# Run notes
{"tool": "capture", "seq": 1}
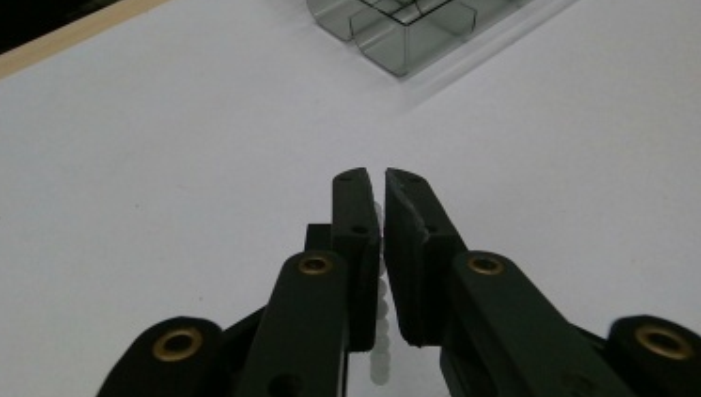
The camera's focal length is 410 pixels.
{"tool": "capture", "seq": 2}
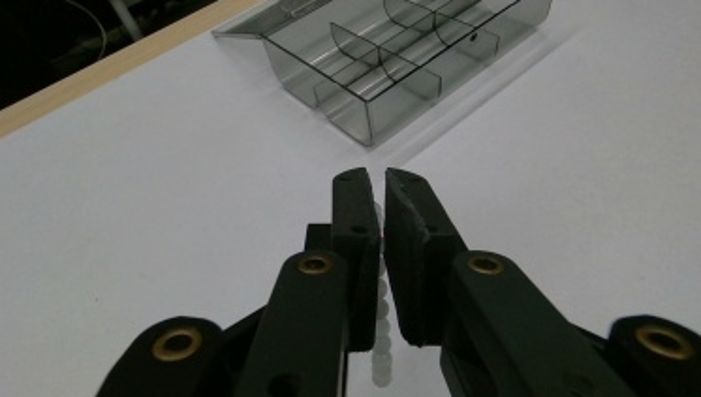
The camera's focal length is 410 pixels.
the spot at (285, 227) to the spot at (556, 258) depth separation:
40 mm
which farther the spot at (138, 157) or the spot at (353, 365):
the spot at (138, 157)
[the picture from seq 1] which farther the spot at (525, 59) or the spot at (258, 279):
the spot at (525, 59)
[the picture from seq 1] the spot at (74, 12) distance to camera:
1543 mm
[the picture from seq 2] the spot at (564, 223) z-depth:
218 mm
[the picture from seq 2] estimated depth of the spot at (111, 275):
245 mm
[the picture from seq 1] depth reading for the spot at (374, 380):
173 mm
